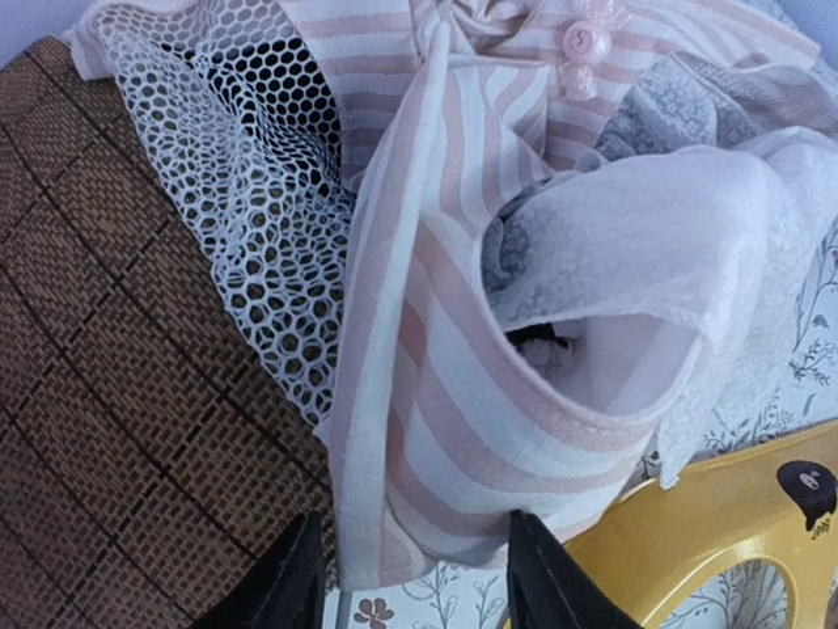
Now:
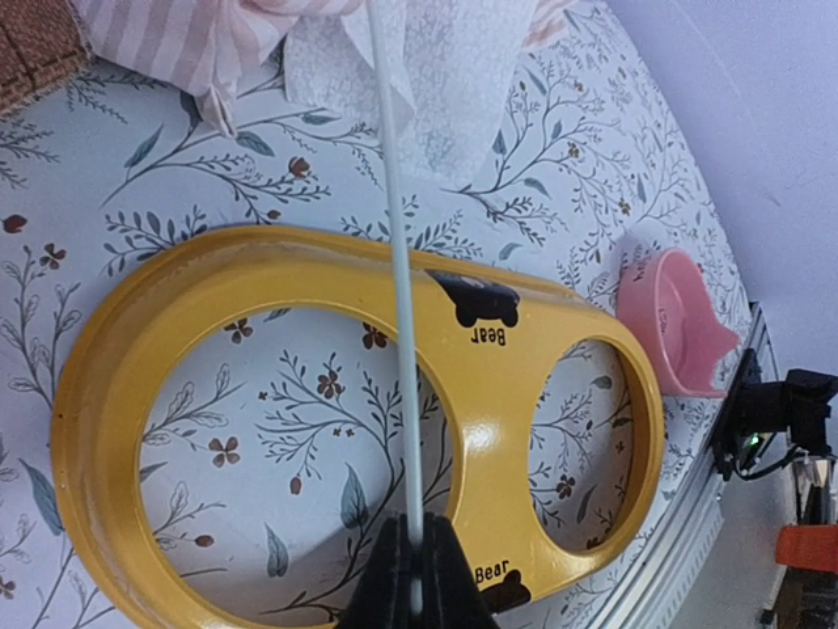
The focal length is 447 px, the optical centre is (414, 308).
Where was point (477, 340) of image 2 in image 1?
[814, 536]
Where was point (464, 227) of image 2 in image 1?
[781, 399]
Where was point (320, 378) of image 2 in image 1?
hidden
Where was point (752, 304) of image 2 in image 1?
out of view
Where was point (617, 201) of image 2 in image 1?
out of view
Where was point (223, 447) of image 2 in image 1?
out of view
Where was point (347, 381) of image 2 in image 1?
hidden
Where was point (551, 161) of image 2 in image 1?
[826, 285]
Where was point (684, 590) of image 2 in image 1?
out of view
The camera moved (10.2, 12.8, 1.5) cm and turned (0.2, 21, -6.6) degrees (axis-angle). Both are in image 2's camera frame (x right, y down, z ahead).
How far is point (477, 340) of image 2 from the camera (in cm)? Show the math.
Same point in image 1: (814, 536)
Lens distortion: too large to triangulate
Depth ≈ 19.8 cm
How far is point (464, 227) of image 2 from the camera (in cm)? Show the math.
Same point in image 1: (781, 399)
Lens distortion: too large to triangulate
Depth ≈ 26.5 cm
